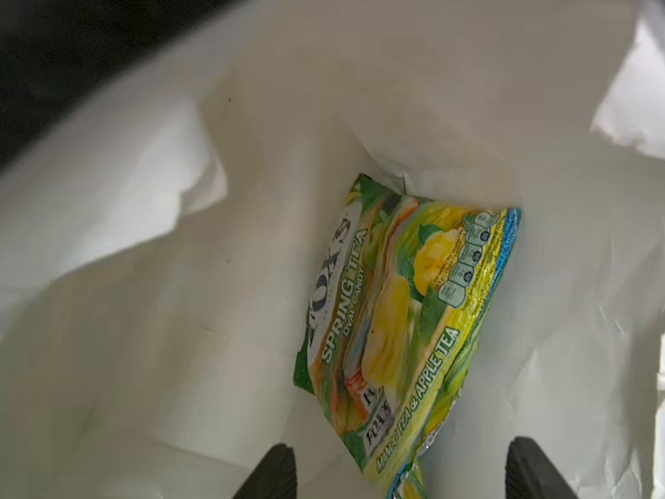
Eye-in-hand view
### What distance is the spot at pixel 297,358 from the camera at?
0.269m.

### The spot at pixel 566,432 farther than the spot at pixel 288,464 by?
0.105m.

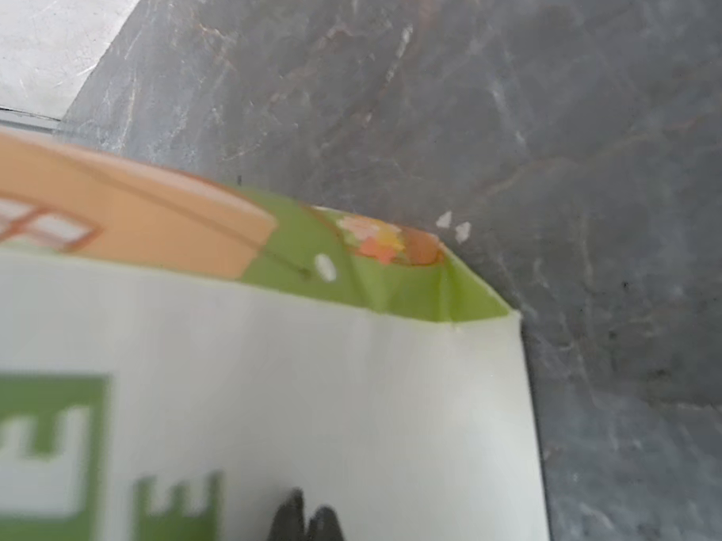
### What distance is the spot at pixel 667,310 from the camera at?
0.116m.

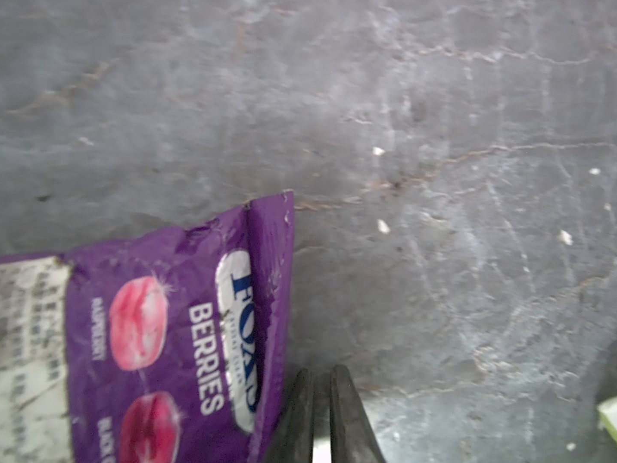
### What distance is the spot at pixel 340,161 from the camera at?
0.097m.

